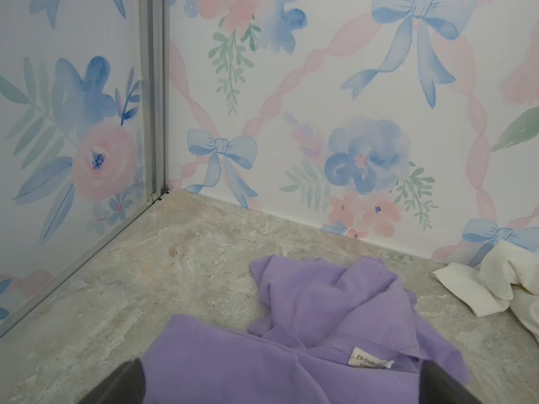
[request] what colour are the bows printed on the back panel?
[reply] Light blue
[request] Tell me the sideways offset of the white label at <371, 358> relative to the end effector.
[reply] It's 9.3 cm right.
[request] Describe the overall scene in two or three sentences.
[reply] A crumpled purple cloth with a small tag lies on a mottled, stone-look surface, with a whitish cloth at the right edge. Behind and to the left are white panels printed with watercolour flowers, ribbons and bows. Dark gripper tips show at the bottom edge.
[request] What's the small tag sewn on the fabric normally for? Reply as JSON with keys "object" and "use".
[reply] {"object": "fabric tag", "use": "showing the brand or product information"}
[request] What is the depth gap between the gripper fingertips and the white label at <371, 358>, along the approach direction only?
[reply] About 12.7 cm, forward only.
